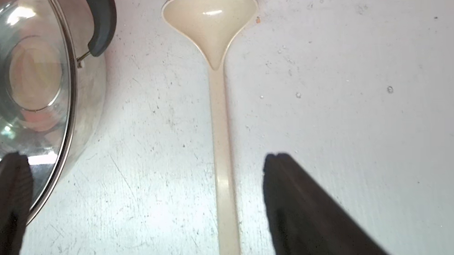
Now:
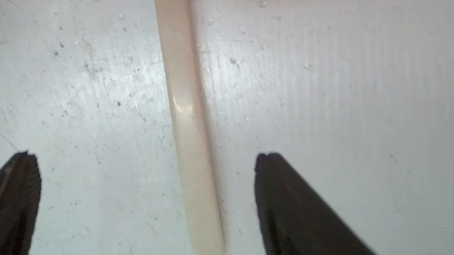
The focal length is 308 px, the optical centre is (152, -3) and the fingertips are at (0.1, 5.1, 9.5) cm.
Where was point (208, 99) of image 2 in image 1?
[233, 148]
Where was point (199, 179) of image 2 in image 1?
[226, 201]
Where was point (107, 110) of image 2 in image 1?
[176, 149]
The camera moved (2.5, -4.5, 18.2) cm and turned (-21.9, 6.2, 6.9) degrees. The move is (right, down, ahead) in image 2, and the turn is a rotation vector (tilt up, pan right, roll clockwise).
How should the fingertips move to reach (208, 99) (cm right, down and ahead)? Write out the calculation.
Same point in image 1: (233, 148)
Lens distortion: small, but non-square pixels can throw off triangulation
Estimated depth ≈ 16.9 cm
Right of the camera ≈ 3.1 cm
Down from the camera ≈ 5.3 cm
From the fingertips = (right, down, depth) − fingertips = (3.1, 5.3, 16.9) − (0.1, 5.1, 9.5) = (3.0, 0.2, 7.4) cm
Is that point where the fingertips would close? no
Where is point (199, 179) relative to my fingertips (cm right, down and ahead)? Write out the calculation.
Same point in image 1: (226, 201)
Lens distortion: small
Without the rotation = (226, 201) rotated by (21.9, -6.2, -6.9) degrees = (197, 52)
Parallax in y = 52 − 179 = -127 px
Pixels from centre = 52 − (-3) = 55 px
Depth = (focal length × move down − pixels from centre × move ahead) / parallax = (308 × (-4.5) − 55 × 18.2) / (-127) = (-1386 − 1001) / (-127) = -2387 / (-127) = 18.8 cm
Right of the camera ≈ 2.9 cm
Down from the camera ≈ 10.4 cm
From the fingertips = (right, down, depth) − fingertips = (2.9, 10.4, 18.8) − (0.1, 5.1, 9.5) = (2.8, 5.3, 9.3) cm
Is that point where the fingertips would close? no
